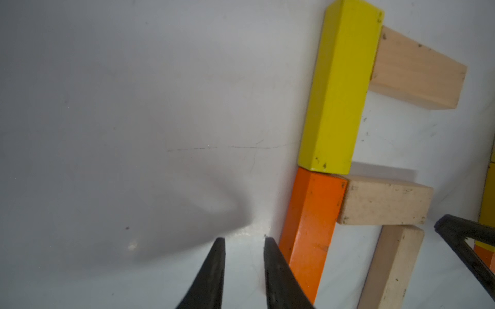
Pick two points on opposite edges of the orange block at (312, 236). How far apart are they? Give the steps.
Actual size: about 3.1 cm
Edges: (282, 229), (330, 241)
Apparent size = sqrt((330 - 282)^2 + (241 - 229)^2) = 49 px
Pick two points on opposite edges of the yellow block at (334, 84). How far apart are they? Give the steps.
Actual size: about 3.1 cm
Edges: (313, 80), (366, 91)
Apparent size = sqrt((366 - 313)^2 + (91 - 80)^2) = 54 px
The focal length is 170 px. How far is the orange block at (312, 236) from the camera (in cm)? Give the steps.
Distance = focal length * actual size / apparent size = 170 * 3.1 / 49 = 10.8 cm
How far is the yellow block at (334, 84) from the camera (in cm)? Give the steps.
Distance = focal length * actual size / apparent size = 170 * 3.1 / 54 = 9.8 cm
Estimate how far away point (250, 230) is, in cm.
10.9
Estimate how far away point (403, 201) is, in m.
0.126
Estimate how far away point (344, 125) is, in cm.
9.8
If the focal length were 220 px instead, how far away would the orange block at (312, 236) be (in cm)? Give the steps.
Distance = focal length * actual size / apparent size = 220 * 3.1 / 49 = 13.9 cm
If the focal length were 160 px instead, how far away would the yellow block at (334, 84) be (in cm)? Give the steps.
Distance = focal length * actual size / apparent size = 160 * 3.1 / 54 = 9.2 cm
